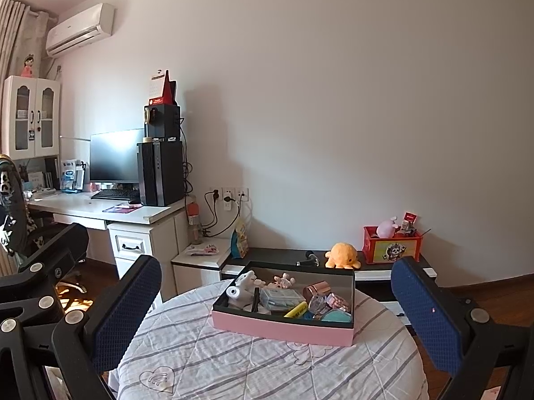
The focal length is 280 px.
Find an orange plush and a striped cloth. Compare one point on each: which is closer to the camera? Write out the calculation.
Orange plush: pixel (342, 254), depth: about 140.8 cm
Striped cloth: pixel (262, 384), depth: about 35.9 cm
Comparison: 35.9 < 140.8
Closer: striped cloth
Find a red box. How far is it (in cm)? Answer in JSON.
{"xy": [391, 247], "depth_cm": 143.5}
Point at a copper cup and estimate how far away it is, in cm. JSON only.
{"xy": [315, 290], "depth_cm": 59.4}
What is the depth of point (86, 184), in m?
1.92
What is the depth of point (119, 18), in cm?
176.3
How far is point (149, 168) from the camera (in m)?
1.45
